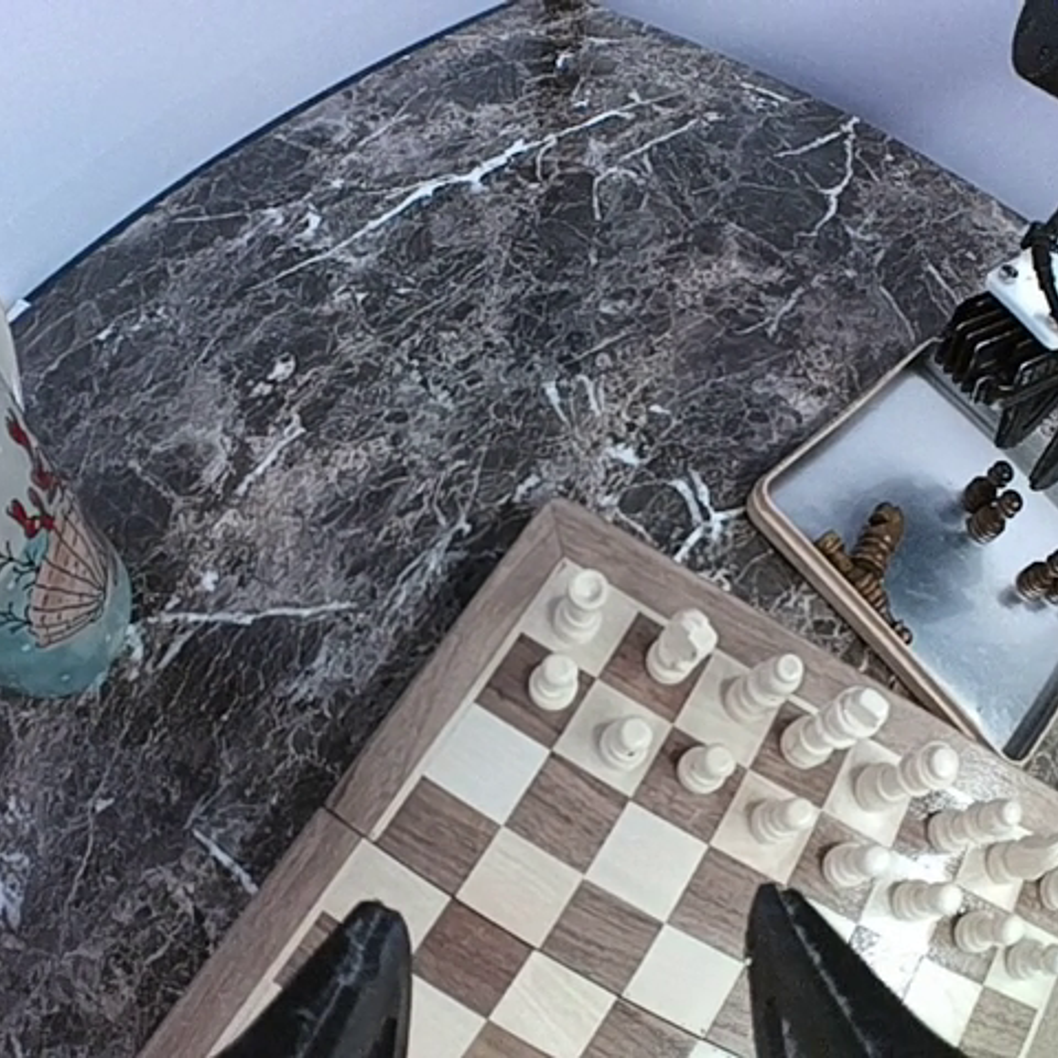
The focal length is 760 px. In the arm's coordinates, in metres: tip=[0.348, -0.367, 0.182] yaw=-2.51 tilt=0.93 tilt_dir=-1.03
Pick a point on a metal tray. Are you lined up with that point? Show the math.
Metal tray: pixel (995, 662)
Going straight down, the gripper lands at: (527, 924)
Error right in the image ≈ 0.209 m
Error up in the image ≈ 0.095 m
Image right, in the arm's axes = (cos(yaw), sin(yaw)) = (cos(-2.51), sin(-2.51)) = (-0.807, -0.590)
Image up, in the arm's axes = (-sin(yaw), cos(yaw)) = (0.590, -0.807)
Move = error right * image right + error up * image up = 0.209 * (-0.807, -0.590) + 0.095 * (0.590, -0.807) = (-0.113, -0.200) m
New position = tip + move = (0.348, -0.367) + (-0.113, -0.200) = (0.235, -0.567) m
Length of the move = sqrt((-0.113)^2 + (-0.200)^2) = 0.230 m
Lined up (within 0.02 m)? 0.230 >= 0.02, so no
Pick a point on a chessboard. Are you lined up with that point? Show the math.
Chessboard: pixel (569, 891)
Going straight down, the gripper lands at: (527, 924)
Error right in the image ≈ 0.014 m
Error up in the image ≈ 0.011 m
Image right, in the arm's axes = (cos(yaw), sin(yaw)) = (cos(-2.51), sin(-2.51)) = (-0.807, -0.590)
Image up, in the arm's axes = (-sin(yaw), cos(yaw)) = (0.590, -0.807)
Move = error right * image right + error up * image up = 0.014 * (-0.807, -0.590) + 0.011 * (0.590, -0.807) = (-0.005, -0.017) m
New position = tip + move = (0.348, -0.367) + (-0.005, -0.017) = (0.343, -0.384) m
Length of the move = sqrt((-0.005)^2 + (-0.017)^2) = 0.018 m
Lined up (within 0.02 m)? 0.018 < 0.02, so yes
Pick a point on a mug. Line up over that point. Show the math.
Mug: pixel (1, 583)
Going straight down, the gripper lands at: (527, 924)
Error right in the image ≈ -0.160 m
Error up in the image ≈ 0.079 m
Image right, in the arm's axes = (cos(yaw), sin(yaw)) = (cos(-2.51), sin(-2.51)) = (-0.807, -0.590)
Image up, in the arm's axes = (-sin(yaw), cos(yaw)) = (0.590, -0.807)
Move = error right * image right + error up * image up = -0.160 * (-0.807, -0.590) + 0.079 * (0.590, -0.807) = (0.176, 0.031) m
New position = tip + move = (0.348, -0.367) + (0.176, 0.031) = (0.524, -0.336) m
Length of the move = sqrt(0.176^2 + 0.031^2) = 0.179 m
Lined up before moving (within 0.02 m)? 0.179 >= 0.02, so no
